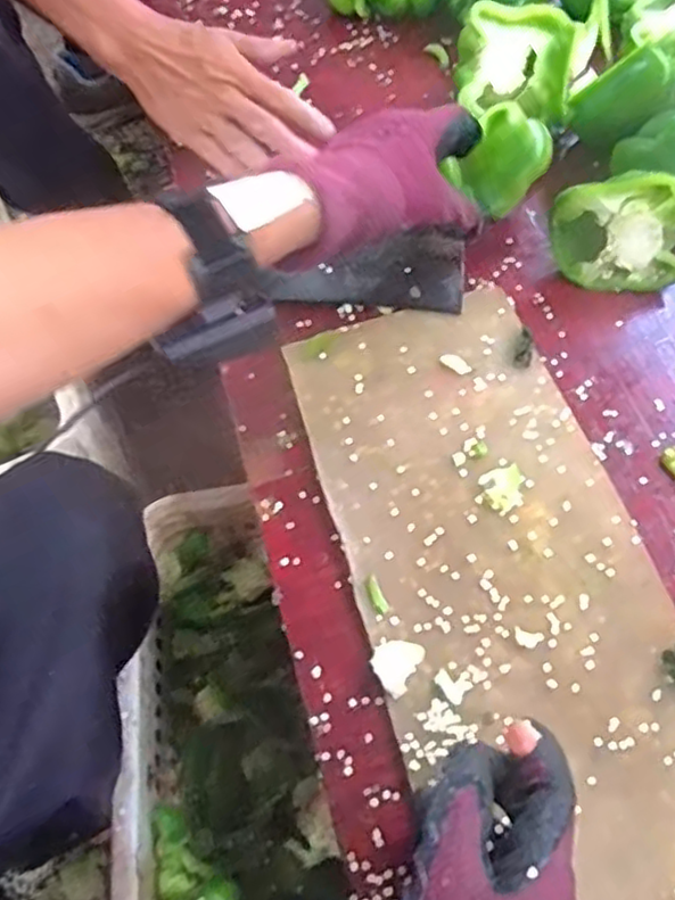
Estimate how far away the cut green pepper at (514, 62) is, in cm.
60.0
